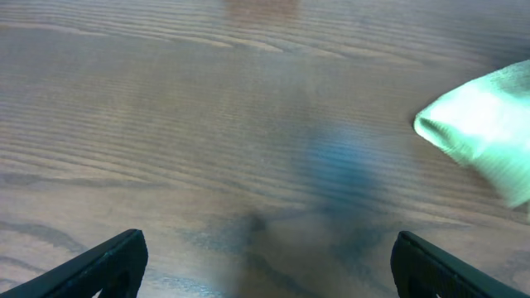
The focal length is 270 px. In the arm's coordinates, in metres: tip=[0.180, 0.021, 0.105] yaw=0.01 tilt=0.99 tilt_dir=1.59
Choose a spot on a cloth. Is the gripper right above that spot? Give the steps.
Cloth: pixel (474, 123)
Where the gripper would land: (265, 277)
Offset right in the picture ≈ 0.193 m
Offset up in the picture ≈ 0.128 m
Picture right, in the arm's axes = (cos(yaw), sin(yaw)) = (cos(0.01), sin(0.01)) = (1.000, 0.010)
Picture up, in the arm's axes = (-sin(yaw), cos(yaw)) = (-0.010, 1.000)
Move = offset right * picture right + offset up * picture up = 0.193 * (1.000, 0.010) + 0.128 * (-0.010, 1.000) = (0.192, 0.130) m
Target = tip + move = (0.180, 0.021) + (0.192, 0.130) = (0.372, 0.151) m
Length of the move = sqrt(0.192^2 + 0.130^2) = 0.232 m
Lined up (within 0.02 m)? 0.232 >= 0.02, so no
